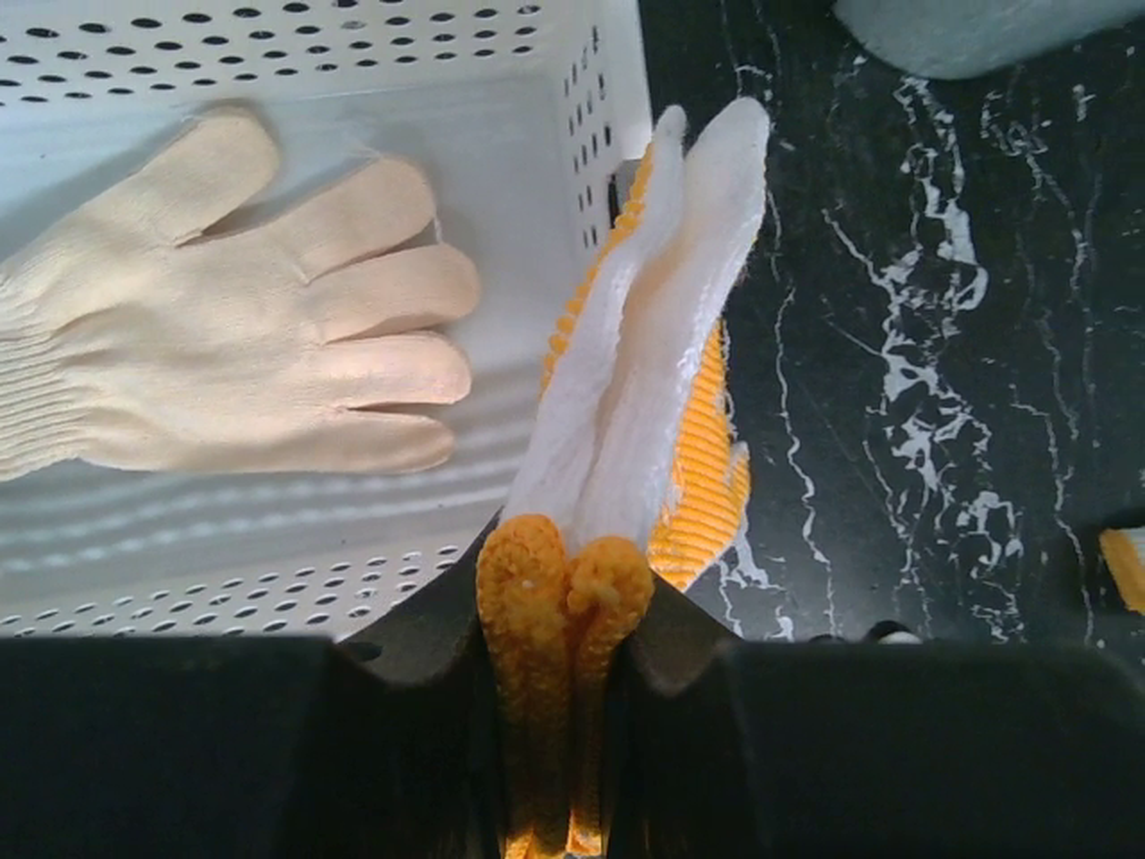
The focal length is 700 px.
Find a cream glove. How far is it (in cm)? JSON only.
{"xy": [165, 348], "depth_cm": 27.4}
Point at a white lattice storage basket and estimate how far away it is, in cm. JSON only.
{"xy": [519, 99], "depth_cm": 28.9}
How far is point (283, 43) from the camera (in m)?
0.244
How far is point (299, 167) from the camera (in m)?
0.284
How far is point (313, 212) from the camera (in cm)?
28.1
